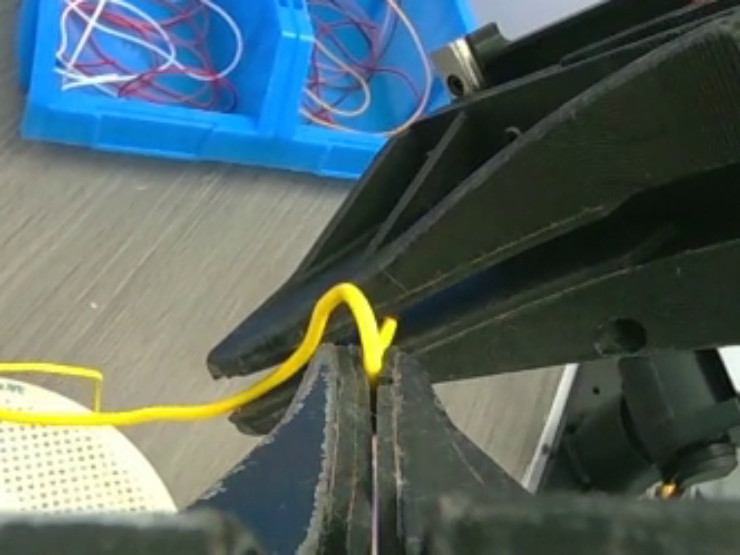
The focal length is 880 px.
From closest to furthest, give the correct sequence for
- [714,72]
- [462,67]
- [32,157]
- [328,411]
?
[328,411] < [714,72] < [462,67] < [32,157]

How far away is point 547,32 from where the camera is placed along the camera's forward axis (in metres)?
0.194

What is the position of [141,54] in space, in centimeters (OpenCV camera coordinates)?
(-16.3, -16.0, 62.7)

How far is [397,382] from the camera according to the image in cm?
12.4

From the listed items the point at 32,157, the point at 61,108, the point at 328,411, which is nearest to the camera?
the point at 328,411

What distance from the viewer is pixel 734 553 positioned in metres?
0.033

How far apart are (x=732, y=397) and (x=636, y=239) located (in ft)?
1.211

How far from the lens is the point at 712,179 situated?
0.157 m

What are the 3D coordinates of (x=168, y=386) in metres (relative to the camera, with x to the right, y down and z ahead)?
(-0.116, 0.063, 0.511)

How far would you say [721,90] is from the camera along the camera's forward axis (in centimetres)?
13.6

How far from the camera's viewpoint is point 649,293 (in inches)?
6.25

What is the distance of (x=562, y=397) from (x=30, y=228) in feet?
1.245

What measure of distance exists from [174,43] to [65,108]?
0.155m

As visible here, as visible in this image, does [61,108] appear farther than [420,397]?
Yes

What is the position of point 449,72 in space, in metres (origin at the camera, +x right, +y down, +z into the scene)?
(0.019, -0.049, 0.210)

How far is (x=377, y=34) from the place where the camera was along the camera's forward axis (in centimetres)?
72.7

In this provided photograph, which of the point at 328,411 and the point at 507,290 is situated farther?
the point at 507,290

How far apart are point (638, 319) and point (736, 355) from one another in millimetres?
368

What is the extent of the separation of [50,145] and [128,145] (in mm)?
52

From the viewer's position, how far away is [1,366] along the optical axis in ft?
1.545

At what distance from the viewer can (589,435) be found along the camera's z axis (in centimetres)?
58.4

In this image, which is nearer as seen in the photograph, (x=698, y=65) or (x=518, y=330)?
(x=698, y=65)

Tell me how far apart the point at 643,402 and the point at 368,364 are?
1.392 ft
